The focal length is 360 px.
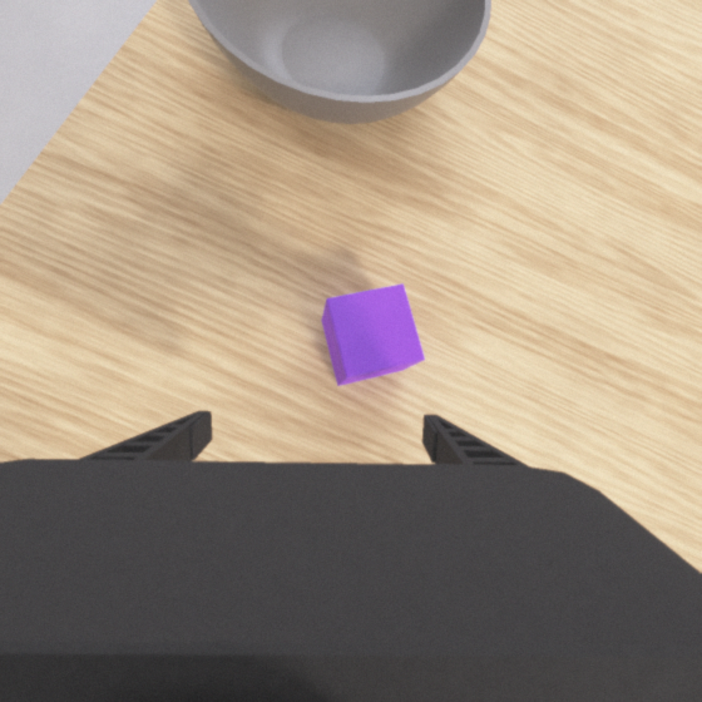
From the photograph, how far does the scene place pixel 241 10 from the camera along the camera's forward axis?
180 mm

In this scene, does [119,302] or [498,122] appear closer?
[119,302]

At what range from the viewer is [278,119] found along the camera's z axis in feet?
0.615

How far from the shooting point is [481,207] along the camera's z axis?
0.641ft

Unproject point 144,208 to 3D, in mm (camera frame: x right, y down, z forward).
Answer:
(-97, -67, 168)

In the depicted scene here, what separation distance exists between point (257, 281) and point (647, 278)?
21.4 centimetres

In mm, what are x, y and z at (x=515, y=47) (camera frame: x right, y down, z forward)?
(102, -187, 221)

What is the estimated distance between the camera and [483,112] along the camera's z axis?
0.681 feet

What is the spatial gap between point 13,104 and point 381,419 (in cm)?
123.6

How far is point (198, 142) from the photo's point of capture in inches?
7.03

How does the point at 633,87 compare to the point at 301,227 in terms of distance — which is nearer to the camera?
the point at 301,227

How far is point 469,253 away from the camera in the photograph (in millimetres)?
189

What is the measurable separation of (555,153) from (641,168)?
0.056m

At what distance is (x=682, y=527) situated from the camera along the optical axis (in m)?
0.177

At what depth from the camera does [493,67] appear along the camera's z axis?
0.215 meters

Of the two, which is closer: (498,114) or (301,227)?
(301,227)

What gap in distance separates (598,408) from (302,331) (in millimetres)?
154
